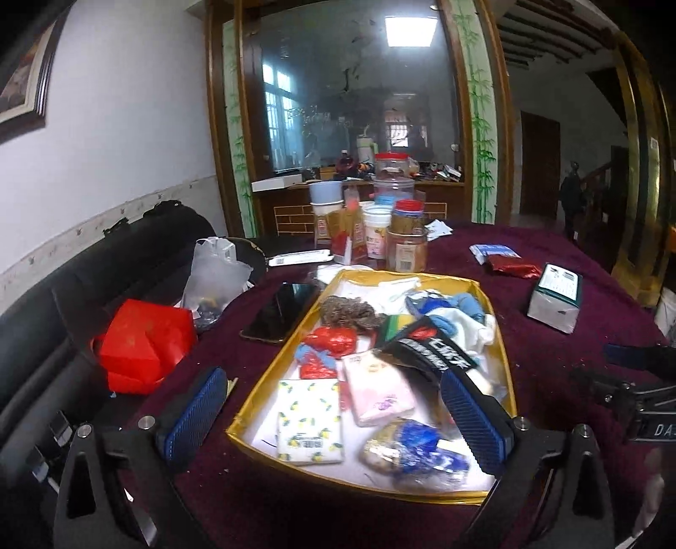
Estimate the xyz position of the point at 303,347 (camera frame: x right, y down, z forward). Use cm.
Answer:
(-3.0, 5.8, 26.1)

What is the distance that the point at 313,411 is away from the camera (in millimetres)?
193

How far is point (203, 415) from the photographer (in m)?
0.077

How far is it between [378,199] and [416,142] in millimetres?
973

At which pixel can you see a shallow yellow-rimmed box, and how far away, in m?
(273, 370), 0.242 m

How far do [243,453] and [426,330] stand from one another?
21.2cm

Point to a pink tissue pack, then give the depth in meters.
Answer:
[375, 390], 0.223 meters

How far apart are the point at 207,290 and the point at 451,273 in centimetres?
84.2

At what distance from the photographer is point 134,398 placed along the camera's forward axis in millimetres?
550

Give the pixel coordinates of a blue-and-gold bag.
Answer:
[416, 452]

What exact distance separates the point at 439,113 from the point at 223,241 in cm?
135.2

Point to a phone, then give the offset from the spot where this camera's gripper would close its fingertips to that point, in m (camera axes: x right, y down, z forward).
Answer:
(280, 310), offset (-0.081, -0.004, 0.263)

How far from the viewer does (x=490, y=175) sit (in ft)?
3.946

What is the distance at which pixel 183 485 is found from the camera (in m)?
0.153

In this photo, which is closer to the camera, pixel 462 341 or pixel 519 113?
pixel 462 341

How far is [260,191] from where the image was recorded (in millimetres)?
1424

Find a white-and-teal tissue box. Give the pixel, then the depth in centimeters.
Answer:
[555,302], 27.6 centimeters

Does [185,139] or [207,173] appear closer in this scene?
[185,139]

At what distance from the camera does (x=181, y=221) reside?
47.24 inches

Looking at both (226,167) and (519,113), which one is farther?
(519,113)

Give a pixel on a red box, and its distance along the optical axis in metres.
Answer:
(141,344), 0.578 metres

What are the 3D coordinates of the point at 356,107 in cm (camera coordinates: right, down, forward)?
(13.1, -105.7, 121.8)

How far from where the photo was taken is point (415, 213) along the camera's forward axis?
0.431 meters
